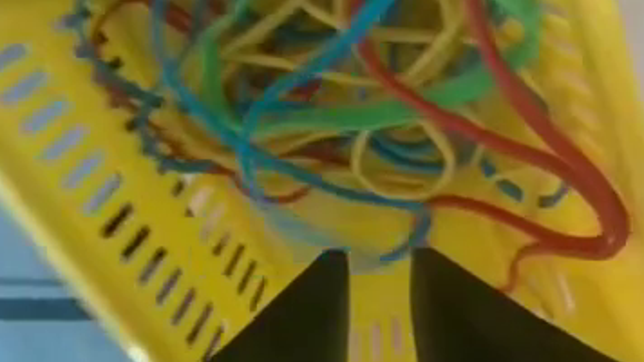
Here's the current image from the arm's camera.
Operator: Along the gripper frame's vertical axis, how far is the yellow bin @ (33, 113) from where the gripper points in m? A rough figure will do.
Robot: Up 0.02 m.
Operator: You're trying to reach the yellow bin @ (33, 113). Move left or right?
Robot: Left.
